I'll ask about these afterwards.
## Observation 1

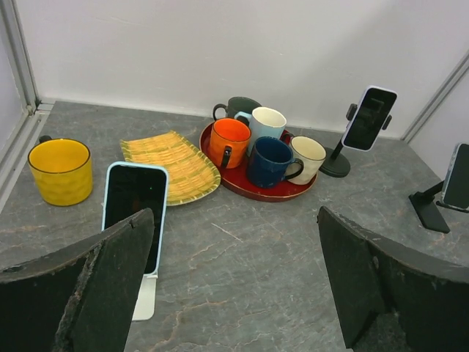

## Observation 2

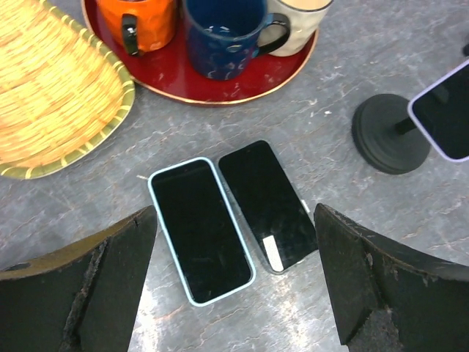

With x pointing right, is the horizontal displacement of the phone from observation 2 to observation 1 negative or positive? Positive
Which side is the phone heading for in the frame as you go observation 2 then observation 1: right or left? Right
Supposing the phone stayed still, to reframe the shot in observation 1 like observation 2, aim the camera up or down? Up
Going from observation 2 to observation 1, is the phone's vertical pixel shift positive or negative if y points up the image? Positive
